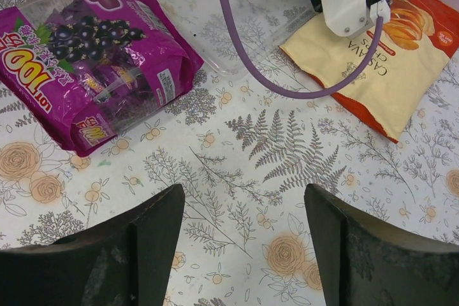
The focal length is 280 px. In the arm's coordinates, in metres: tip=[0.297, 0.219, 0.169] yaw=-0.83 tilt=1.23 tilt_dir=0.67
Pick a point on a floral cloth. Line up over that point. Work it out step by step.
Floral cloth: pixel (241, 143)
Where the gripper would land: (217, 222)
Gap right in the picture ~ 0.026 m
Gap up in the picture ~ 0.092 m
Picture right, in the arm's axes = (cos(yaw), sin(yaw)) = (cos(-0.83), sin(-0.83)) = (0.675, -0.738)
Picture up, in the arm's axes = (-sin(yaw), cos(yaw)) = (0.738, 0.675)
Move = gap right * picture right + gap up * picture up = 0.026 * (0.675, -0.738) + 0.092 * (0.738, 0.675) = (0.085, 0.043) m
New position = tip + move = (0.297, 0.219) + (0.085, 0.043) = (0.382, 0.262) m
Distance to move = sqrt(0.085**2 + 0.043**2) = 0.095 m
Lined up to begin with (within 0.02 m)? 0.095 >= 0.02, so no
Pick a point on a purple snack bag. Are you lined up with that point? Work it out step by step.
Purple snack bag: pixel (44, 51)
Where the gripper would land: (217, 222)
Gap right in the picture ~ -0.161 m
Gap up in the picture ~ 0.131 m
Picture right, in the arm's axes = (cos(yaw), sin(yaw)) = (cos(-0.83), sin(-0.83)) = (0.675, -0.738)
Picture up, in the arm's axes = (-sin(yaw), cos(yaw)) = (0.738, 0.675)
Move = gap right * picture right + gap up * picture up = -0.161 * (0.675, -0.738) + 0.131 * (0.738, 0.675) = (-0.012, 0.207) m
New position = tip + move = (0.297, 0.219) + (-0.012, 0.207) = (0.285, 0.426) m
Distance to move = sqrt((-0.012)**2 + 0.207**2) = 0.207 m
Lined up (within 0.02 m)? 0.207 >= 0.02, so no
